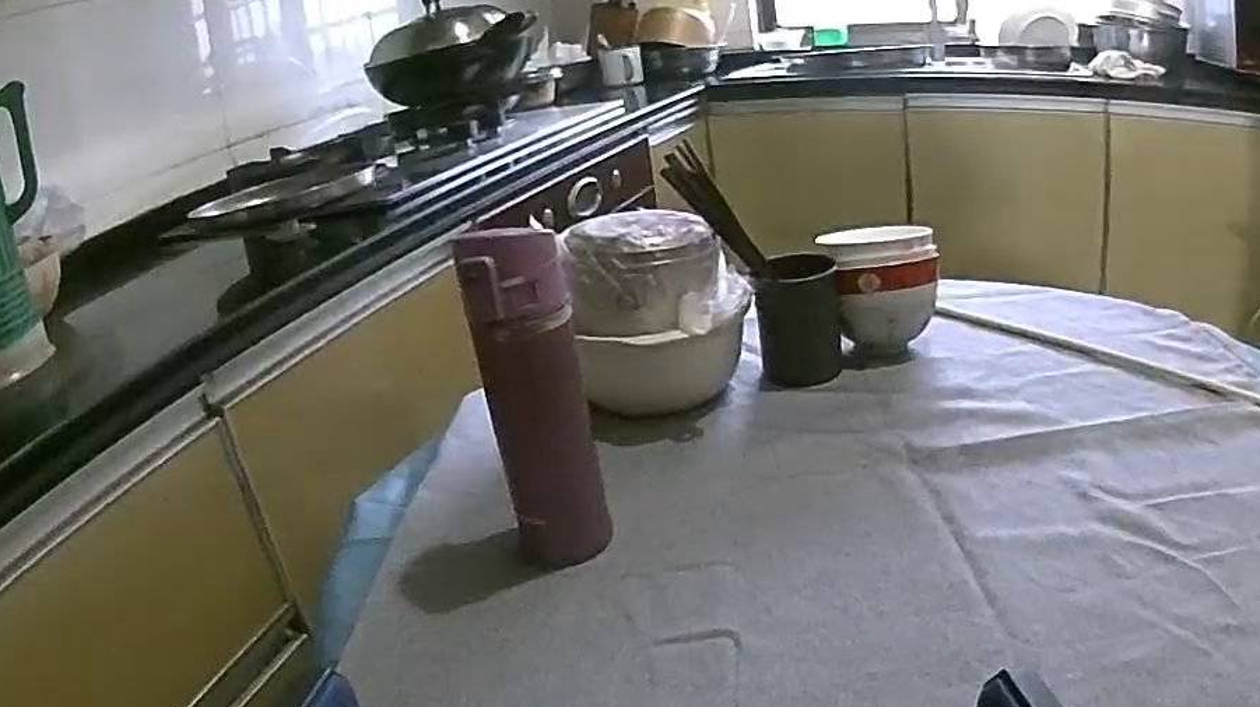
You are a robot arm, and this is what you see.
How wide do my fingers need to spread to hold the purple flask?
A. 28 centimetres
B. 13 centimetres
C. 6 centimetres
C.
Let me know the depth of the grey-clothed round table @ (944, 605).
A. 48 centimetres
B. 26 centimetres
A.
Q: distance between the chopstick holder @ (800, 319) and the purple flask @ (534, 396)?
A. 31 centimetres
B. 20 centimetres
A.
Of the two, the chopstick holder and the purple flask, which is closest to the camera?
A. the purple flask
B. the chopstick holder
A.
